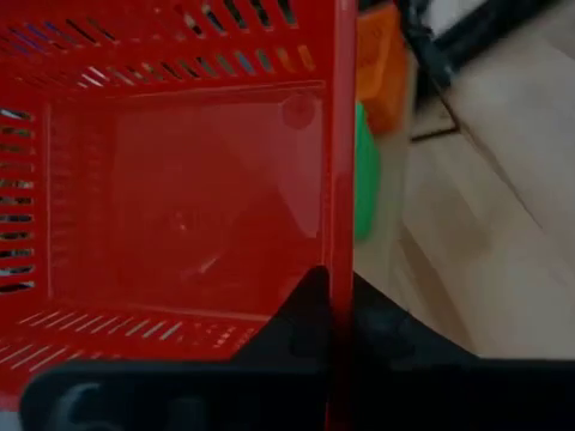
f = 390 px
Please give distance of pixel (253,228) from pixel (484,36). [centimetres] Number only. 51.8
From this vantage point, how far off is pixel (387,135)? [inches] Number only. 14.8
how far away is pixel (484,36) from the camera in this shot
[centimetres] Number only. 53.0
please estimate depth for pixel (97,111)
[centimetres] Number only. 21.1
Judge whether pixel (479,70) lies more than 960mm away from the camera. no
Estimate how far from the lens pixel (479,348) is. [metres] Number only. 0.373
